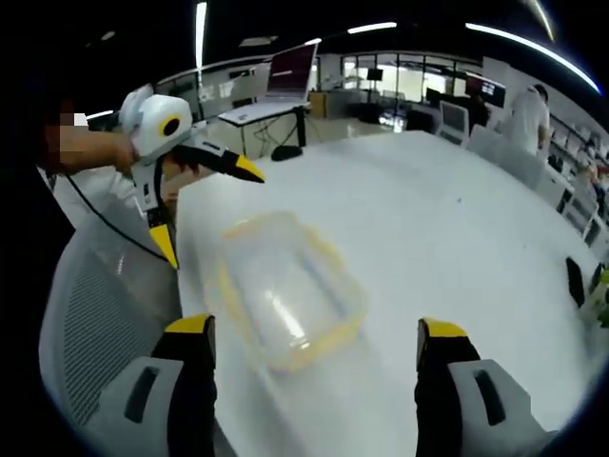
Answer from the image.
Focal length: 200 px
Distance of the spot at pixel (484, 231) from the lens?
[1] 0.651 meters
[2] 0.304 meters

2

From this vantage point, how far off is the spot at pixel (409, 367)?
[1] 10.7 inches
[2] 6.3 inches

2

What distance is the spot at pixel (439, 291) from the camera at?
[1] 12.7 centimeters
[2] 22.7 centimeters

2

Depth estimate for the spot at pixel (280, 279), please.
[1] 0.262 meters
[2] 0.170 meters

1

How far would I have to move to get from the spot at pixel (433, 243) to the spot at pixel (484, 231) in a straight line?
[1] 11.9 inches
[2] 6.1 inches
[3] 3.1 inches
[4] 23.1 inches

2

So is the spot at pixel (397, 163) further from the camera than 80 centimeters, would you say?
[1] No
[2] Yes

1

